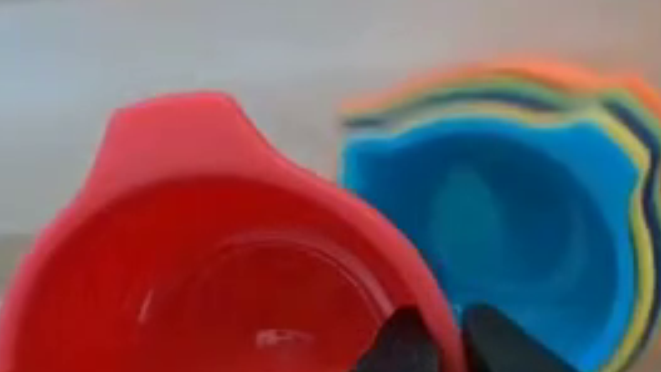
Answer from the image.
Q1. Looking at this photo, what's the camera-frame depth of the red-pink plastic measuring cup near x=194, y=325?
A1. About 13cm

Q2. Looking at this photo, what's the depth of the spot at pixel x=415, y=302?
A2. About 10cm

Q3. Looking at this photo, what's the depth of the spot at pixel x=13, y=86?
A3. About 30cm

